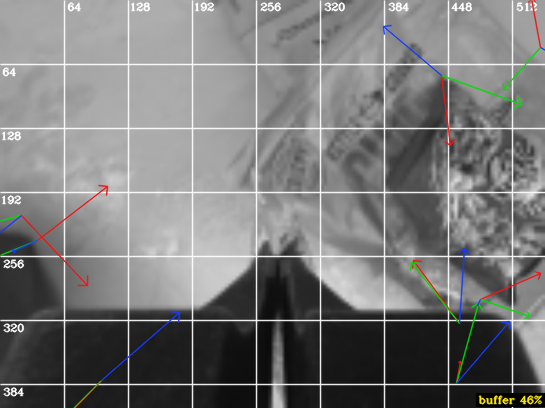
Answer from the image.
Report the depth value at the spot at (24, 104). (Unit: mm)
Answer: 347 mm
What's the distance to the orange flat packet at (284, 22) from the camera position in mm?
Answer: 292 mm
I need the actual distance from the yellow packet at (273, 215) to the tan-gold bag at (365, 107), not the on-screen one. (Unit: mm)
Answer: 161 mm
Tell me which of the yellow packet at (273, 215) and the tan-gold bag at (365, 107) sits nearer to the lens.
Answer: the yellow packet
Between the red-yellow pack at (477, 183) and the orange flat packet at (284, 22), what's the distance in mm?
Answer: 197 mm
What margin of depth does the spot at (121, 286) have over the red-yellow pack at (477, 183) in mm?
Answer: 109 mm
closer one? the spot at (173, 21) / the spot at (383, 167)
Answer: the spot at (383, 167)
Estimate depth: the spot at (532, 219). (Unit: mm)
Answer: 230 mm
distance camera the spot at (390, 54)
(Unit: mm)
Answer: 257 mm
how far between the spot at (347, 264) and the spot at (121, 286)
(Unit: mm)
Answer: 218 mm
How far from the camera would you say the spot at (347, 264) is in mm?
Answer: 321 mm
